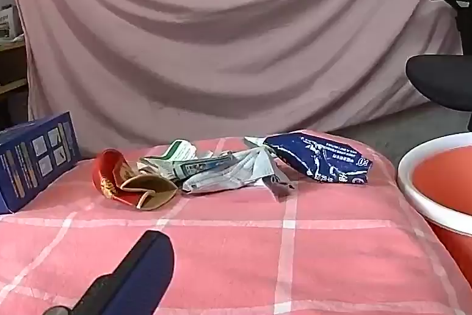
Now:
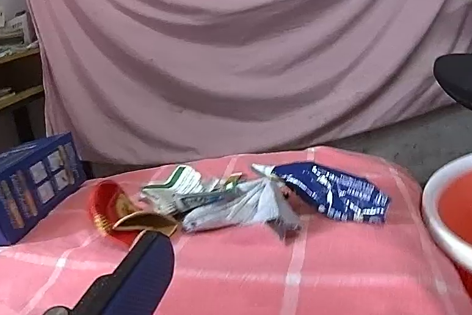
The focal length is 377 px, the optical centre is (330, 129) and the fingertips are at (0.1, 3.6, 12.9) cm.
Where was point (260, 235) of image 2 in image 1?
[255, 196]
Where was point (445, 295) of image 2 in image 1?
[423, 240]
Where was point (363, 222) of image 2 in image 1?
[348, 183]
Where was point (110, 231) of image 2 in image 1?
[116, 192]
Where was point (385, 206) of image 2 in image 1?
[367, 168]
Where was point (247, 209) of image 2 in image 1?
[243, 171]
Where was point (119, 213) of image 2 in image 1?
[122, 178]
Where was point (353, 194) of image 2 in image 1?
[338, 158]
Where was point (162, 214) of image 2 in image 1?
[163, 178]
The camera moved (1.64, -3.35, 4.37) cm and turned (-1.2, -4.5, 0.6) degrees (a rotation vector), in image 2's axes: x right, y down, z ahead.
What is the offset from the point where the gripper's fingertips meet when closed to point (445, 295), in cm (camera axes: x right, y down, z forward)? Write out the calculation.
In image 1: (423, 240)
Lens distortion: too large to triangulate
Estimated depth ≈ 22.5 cm
Right of the camera ≈ 7.6 cm
Down from the camera ≈ 11.0 cm
Offset = (right, down, depth) - fingertips = (7.6, 11.0, 22.5) - (0.1, 3.6, 12.9) = (7.5, 7.4, 9.6) cm
Between the fingers? no
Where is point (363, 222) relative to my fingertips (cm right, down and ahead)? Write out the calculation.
In image 1: (348, 183)
Lens distortion: small
Corrected for the turn = (348, 183) rotated by (1.2, 4.5, -0.6) degrees = (378, 175)
Shift in y = 175 - 222 = -47 px
Pixels from centre = 175 - 129 = 46 px
Depth = (focal length * move down - pixels from centre * move ahead) / shift = (377 * (-3.35) - 46 * 4.37) / (-47) = (-1262.95 - 201.02) / (-47) = -1463.97 / (-47) = 31.1 cm
Right of the camera ≈ 2.8 cm
Down from the camera ≈ 7.9 cm
Offset = (right, down, depth) - fingertips = (2.8, 7.9, 31.1) - (0.1, 3.6, 12.9) = (2.7, 4.3, 18.2) cm
Between the fingers? no
